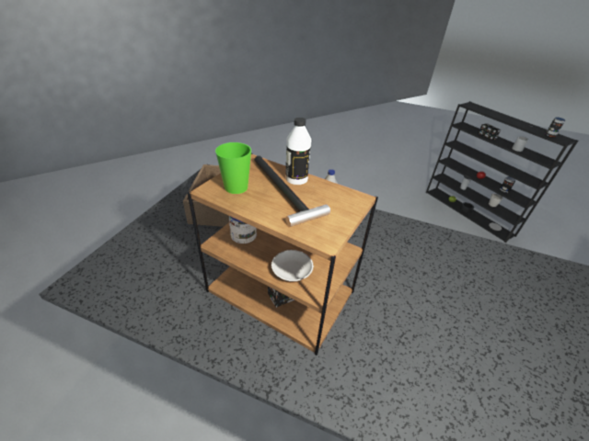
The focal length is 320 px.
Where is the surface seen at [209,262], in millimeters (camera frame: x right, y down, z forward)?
(-321, 158, 1222)

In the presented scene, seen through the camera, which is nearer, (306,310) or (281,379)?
(281,379)

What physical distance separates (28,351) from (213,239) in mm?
1593

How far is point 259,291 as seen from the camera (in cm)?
110.6

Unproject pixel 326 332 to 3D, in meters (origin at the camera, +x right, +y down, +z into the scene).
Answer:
(0.098, 0.344, 0.999)

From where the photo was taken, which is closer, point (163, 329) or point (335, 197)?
point (335, 197)

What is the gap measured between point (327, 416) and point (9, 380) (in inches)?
70.36

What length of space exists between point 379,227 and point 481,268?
0.423m

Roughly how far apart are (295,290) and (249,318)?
26.0 cm

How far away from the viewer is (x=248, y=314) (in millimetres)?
1051

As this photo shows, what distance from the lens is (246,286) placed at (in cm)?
112.1

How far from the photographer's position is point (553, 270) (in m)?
1.277

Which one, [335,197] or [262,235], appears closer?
[335,197]

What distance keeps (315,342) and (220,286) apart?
375 millimetres

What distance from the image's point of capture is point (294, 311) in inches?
41.33

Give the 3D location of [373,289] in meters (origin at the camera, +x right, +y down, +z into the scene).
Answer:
(0.281, 0.248, 1.158)

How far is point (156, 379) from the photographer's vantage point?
5.597 feet

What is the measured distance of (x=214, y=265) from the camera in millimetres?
1209

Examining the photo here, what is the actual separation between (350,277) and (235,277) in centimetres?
41.9

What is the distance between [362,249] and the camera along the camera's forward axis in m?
1.006

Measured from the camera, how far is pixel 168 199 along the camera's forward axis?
151.2cm
